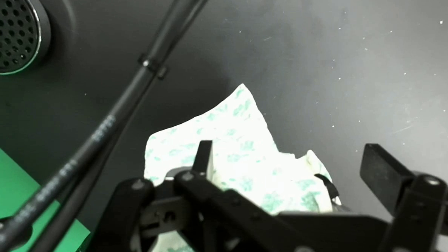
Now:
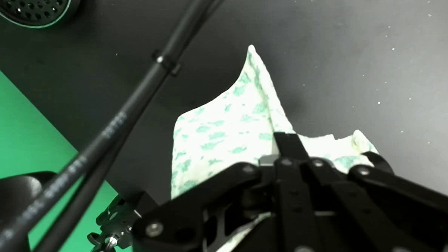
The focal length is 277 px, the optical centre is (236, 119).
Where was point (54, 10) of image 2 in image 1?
[22, 57]
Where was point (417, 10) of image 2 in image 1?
[355, 45]
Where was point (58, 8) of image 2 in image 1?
[26, 55]
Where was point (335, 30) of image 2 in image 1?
[288, 64]
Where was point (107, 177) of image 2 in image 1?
[78, 215]
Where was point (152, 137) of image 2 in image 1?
[124, 171]
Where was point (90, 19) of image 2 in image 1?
[59, 63]
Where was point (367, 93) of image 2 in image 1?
[322, 118]
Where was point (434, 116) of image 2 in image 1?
[382, 135]
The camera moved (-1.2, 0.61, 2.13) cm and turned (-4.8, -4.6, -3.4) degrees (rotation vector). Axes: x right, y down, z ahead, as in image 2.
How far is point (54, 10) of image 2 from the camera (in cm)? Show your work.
Match in image 1: (22, 57)
Lens distortion: small
Without the rotation = (22, 57) rotated by (4.8, 4.6, 3.4) degrees = (56, 25)
Shift in y = 25 - 10 = 15 px
Pixels from centre = 25 - 119 = -94 px
Depth = (focal length * move down - pixels from centre * move ahead) / shift = (277 * 0.61 - (-94) * 2.13) / 15 = (168.97 - (-200.22)) / 15 = 369.19 / 15 = 24.6 cm
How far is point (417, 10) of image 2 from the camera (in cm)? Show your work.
Match in image 1: (355, 45)
Lens distortion: small
Without the rotation = (355, 45) rotated by (4.8, 4.6, 3.4) degrees = (391, 24)
Shift in x = 391 - 417 = -26 px
Pixels from centre = 391 - 236 = 155 px
Depth = (focal length * move right - pixels from centre * move ahead) / shift = (277 * (-1.2) - 155 * 2.13) / (-26) = (-332.4 - 330.15) / (-26) = -662.55 / (-26) = 25.5 cm
